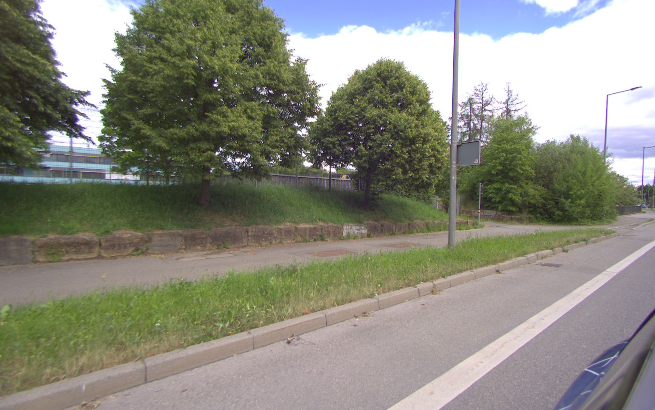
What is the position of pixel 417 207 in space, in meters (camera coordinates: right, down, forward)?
(5.70, 0.14, 21.51)

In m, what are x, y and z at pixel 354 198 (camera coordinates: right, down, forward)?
(1.57, -0.36, 19.92)

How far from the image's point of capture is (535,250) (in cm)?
949

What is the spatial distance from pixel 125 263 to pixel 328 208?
9.86 metres

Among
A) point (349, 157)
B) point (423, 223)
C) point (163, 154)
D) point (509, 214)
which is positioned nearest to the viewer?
point (163, 154)

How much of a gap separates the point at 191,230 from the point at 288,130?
453cm

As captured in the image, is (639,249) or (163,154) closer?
(163,154)

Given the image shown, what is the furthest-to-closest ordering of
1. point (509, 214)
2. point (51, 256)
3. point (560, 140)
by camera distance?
point (560, 140) > point (509, 214) > point (51, 256)

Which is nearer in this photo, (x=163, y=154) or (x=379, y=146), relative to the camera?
(x=163, y=154)

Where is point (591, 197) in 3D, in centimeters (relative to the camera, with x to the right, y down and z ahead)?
(2047, -51, 2662)

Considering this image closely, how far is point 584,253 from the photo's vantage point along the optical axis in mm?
10136

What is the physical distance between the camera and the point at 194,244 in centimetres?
1102

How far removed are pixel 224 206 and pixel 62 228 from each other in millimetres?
5443

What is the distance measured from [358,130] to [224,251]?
8608 mm

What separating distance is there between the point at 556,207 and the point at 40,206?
32.3m

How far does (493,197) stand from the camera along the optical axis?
29.1 m

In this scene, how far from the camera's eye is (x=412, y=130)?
15.0 meters

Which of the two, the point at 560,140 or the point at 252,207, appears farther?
the point at 560,140

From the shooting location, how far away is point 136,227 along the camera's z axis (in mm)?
10485

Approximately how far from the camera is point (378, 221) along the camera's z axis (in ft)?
57.0

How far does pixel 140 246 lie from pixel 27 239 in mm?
2586

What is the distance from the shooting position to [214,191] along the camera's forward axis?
47.8ft

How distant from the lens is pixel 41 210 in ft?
32.6
